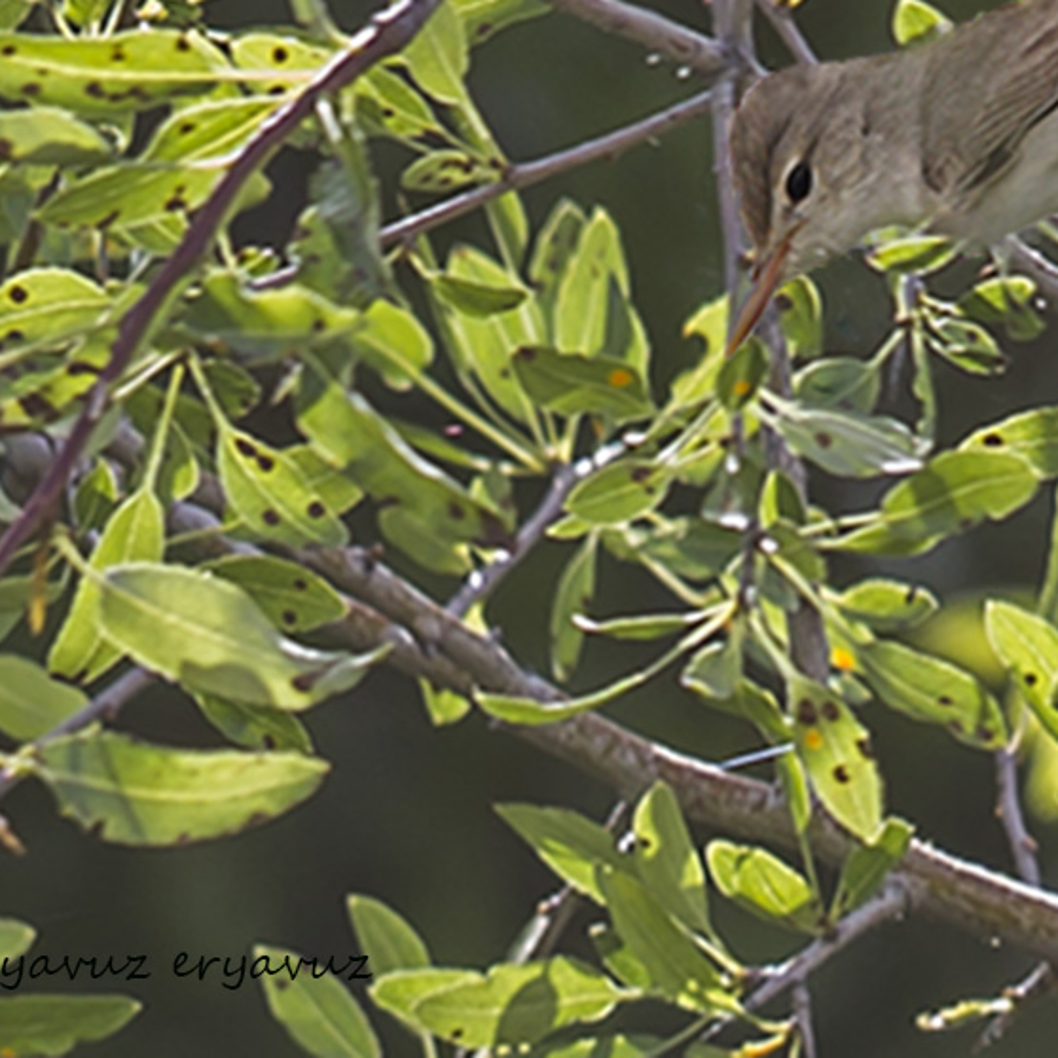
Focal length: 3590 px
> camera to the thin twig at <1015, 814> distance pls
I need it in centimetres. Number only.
53.4
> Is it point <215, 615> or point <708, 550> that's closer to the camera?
point <215, 615>
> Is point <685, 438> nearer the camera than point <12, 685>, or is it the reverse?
point <12, 685>
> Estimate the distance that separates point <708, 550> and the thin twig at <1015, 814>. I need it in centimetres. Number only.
9.7
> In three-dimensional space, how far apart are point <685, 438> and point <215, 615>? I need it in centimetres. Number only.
12.1
